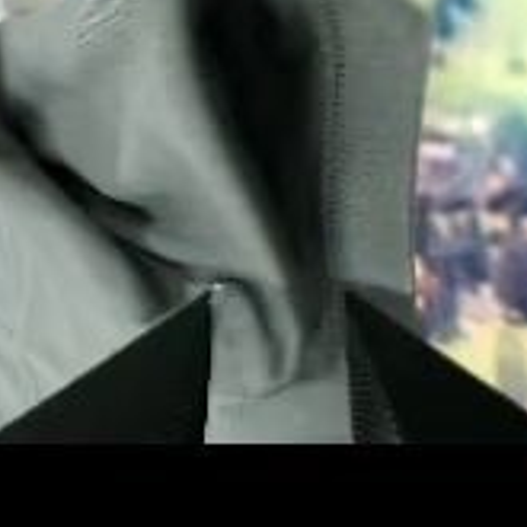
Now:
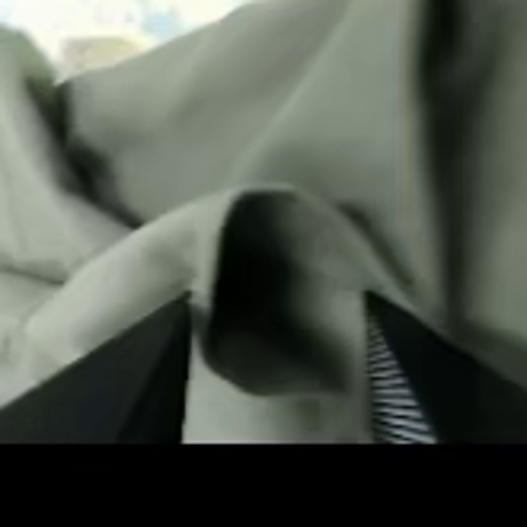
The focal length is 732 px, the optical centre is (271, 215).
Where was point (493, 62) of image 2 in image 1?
[298, 26]
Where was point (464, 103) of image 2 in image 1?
[282, 65]
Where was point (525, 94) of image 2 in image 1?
[323, 55]
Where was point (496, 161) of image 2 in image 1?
[308, 116]
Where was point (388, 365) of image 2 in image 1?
on the gripper
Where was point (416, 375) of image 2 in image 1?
on the gripper
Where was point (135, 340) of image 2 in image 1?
on the gripper
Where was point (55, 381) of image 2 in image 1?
on the gripper
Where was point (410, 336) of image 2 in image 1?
on the gripper
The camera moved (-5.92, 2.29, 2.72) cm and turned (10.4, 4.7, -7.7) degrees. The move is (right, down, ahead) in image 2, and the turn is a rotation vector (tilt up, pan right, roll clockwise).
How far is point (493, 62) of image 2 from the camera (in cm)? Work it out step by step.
Same point in image 1: (298, 26)
Lens distortion: small
Corrected for the turn = (298, 26) rotated by (-10.4, -4.7, 7.7) degrees = (254, 164)
Disparity in x = 254 − 493 = -239 px
Pixels from centre = 254 − 271 = -17 px
Depth = (focal length × move right − pixels from centre × move ahead) / disparity = (732 × (-5.92) − (-17) × 2.72) / (-239) = (-4333.44 − (-46.24)) / (-239) = -4287.2 / (-239) = 17.9 cm
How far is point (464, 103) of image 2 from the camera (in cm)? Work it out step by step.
Same point in image 1: (282, 65)
Lens distortion: small
Corrected for the turn = (282, 65) rotated by (-10.4, -4.7, 7.7) degrees = (233, 198)
Disparity in x = 233 − 464 = -231 px
Pixels from centre = 233 − 271 = -38 px
Depth = (focal length × move right − pixels from centre × move ahead) / disparity = (732 × (-5.92) − (-38) × 2.72) / (-231) = (-4333.44 − (-103.36)) / (-231) = -4230.08 / (-231) = 18.3 cm
